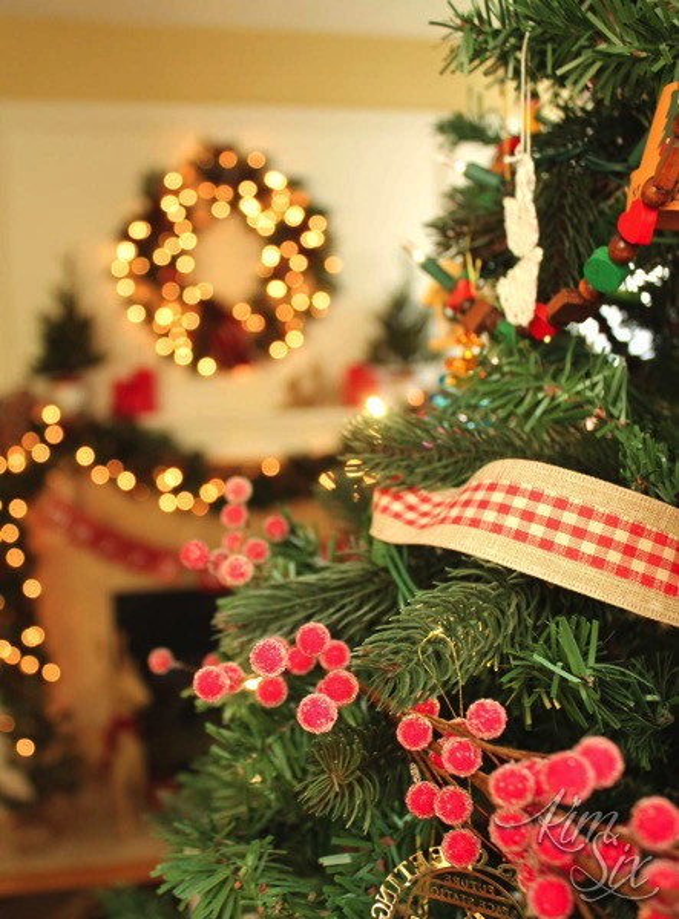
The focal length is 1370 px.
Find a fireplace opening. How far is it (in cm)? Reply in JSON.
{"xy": [166, 691], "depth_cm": 361.3}
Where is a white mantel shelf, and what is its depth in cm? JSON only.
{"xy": [256, 432], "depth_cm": 377.4}
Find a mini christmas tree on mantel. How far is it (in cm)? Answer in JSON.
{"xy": [66, 336], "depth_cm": 361.4}
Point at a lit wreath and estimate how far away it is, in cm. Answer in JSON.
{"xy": [190, 296], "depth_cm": 372.9}
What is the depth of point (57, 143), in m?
3.647
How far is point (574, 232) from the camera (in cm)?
177.9
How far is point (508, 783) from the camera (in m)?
1.551
